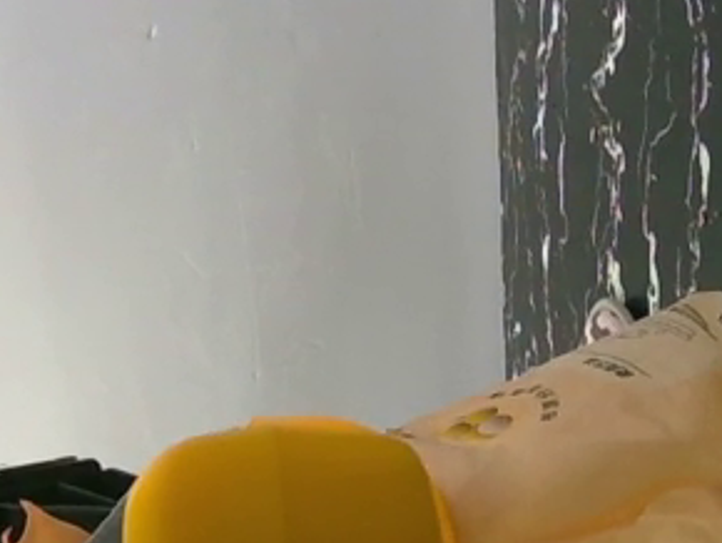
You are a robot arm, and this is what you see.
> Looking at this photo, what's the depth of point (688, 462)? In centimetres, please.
roughly 25.7cm
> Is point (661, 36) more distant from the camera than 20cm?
yes
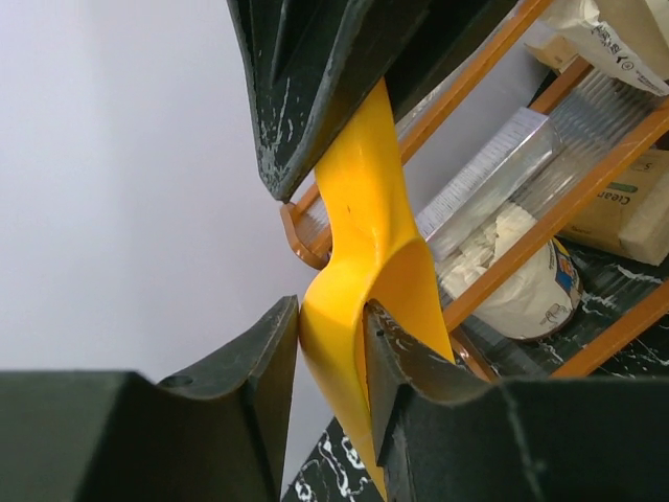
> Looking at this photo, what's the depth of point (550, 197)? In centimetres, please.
roughly 38.1cm
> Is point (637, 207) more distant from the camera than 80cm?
no
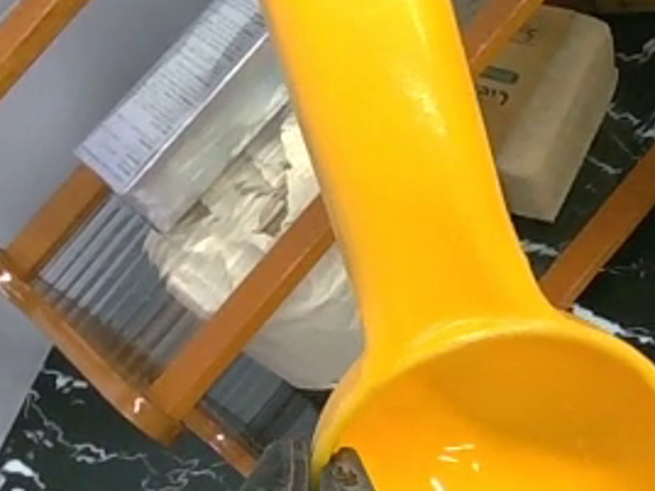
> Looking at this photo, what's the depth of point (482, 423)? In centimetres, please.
roughly 14.9cm
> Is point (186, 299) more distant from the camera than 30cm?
yes
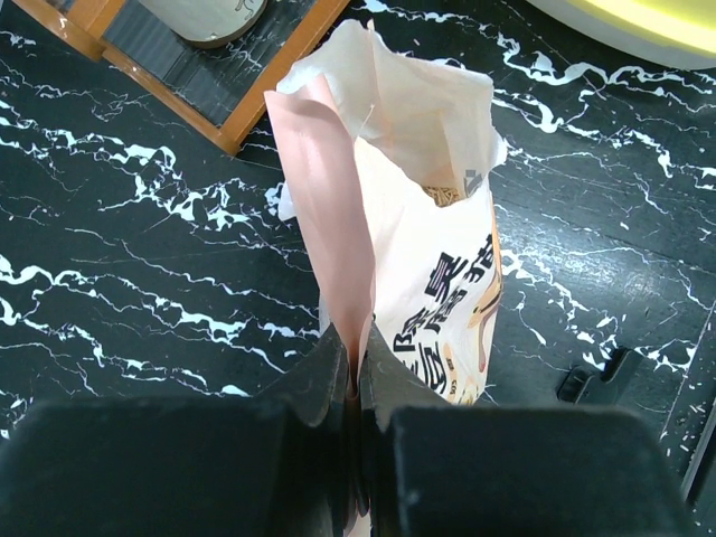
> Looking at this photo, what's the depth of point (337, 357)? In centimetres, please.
roughly 10.3cm
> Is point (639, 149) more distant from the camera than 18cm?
yes
